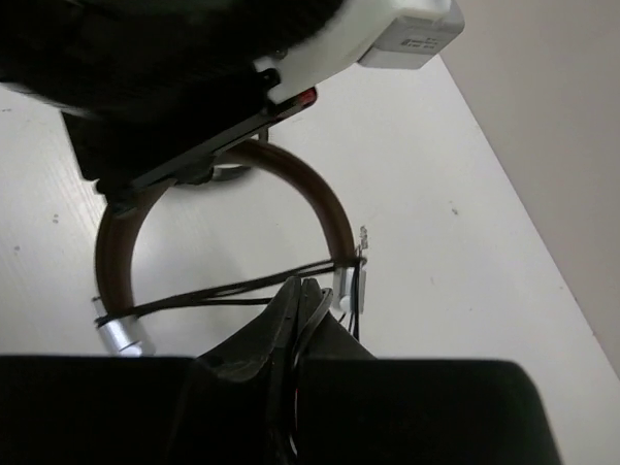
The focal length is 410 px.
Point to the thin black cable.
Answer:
(226,291)

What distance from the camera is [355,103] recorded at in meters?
0.568

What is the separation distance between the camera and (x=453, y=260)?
22.18 inches

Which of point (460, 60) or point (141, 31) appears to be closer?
point (141, 31)

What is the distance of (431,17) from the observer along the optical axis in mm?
127

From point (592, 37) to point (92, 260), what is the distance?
62.5 centimetres

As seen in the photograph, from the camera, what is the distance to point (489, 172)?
2.101 ft

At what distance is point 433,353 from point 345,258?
341 millimetres

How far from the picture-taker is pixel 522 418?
0.030 m

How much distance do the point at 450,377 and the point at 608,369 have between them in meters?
0.787

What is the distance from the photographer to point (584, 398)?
59.4 centimetres

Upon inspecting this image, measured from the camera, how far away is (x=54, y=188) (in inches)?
15.45

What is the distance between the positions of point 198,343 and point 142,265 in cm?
9.6

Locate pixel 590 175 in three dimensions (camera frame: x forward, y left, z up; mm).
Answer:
(550, -390, 79)

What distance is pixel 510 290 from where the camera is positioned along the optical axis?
592 millimetres

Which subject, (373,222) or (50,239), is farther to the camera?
(373,222)

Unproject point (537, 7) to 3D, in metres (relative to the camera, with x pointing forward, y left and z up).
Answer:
(0.523, -0.301, 0.297)

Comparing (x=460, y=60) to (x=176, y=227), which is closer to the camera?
(x=176, y=227)
